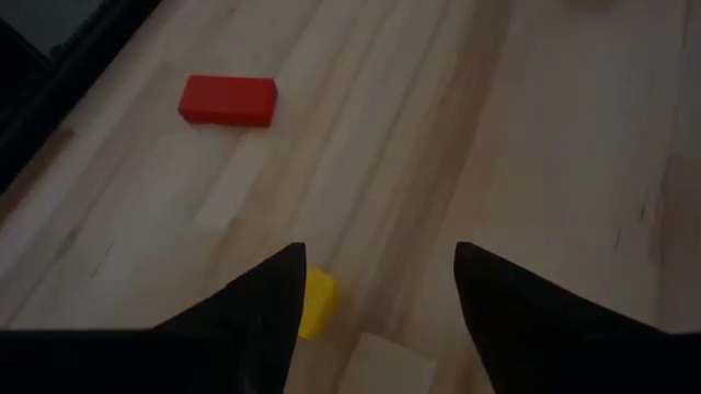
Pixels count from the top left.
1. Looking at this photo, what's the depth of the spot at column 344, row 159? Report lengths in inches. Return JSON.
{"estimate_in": 8.9}
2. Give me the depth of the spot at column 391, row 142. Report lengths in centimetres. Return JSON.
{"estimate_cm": 22.7}
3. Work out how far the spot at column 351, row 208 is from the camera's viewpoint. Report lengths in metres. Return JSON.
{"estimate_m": 0.212}
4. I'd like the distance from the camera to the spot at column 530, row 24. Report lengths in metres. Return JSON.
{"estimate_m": 0.257}
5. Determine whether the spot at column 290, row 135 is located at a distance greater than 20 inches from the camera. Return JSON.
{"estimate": false}
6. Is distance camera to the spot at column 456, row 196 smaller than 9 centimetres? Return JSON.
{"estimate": false}
